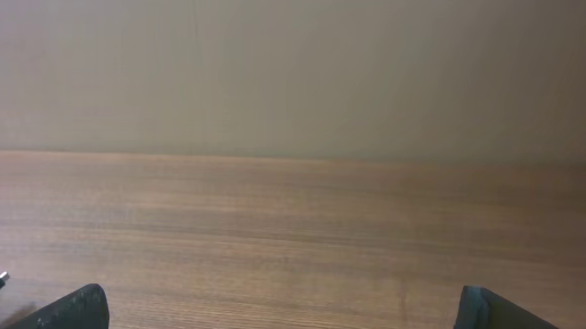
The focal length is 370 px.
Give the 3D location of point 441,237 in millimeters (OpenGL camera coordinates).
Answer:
(171, -84, -426)

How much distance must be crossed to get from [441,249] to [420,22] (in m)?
0.33

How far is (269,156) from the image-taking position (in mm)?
651

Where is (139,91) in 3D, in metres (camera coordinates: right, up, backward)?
(-0.261, 0.124, -0.625)

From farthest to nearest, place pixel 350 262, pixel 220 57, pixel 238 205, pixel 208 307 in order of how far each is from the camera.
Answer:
pixel 220 57 > pixel 238 205 > pixel 350 262 > pixel 208 307

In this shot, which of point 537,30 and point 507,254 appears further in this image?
point 537,30

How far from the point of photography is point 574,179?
21.70 inches

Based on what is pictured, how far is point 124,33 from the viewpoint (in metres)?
0.59

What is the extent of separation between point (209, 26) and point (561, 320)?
1.839 ft

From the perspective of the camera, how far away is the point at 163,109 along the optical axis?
2.082ft

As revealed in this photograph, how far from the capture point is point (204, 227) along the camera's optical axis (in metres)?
0.45

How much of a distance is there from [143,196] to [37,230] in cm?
13.2

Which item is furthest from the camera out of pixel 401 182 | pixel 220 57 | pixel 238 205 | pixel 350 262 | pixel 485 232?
pixel 220 57

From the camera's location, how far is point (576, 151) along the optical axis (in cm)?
59.2

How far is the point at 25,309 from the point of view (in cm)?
33.2

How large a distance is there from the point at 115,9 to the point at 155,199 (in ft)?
1.01

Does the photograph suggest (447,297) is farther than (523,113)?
No

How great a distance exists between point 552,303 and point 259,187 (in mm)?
367

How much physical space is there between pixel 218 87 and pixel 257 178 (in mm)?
168

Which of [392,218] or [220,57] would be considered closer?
[392,218]

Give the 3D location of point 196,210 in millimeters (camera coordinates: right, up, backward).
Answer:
(-127, -60, -487)

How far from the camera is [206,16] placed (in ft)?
1.85

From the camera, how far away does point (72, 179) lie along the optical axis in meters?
0.57
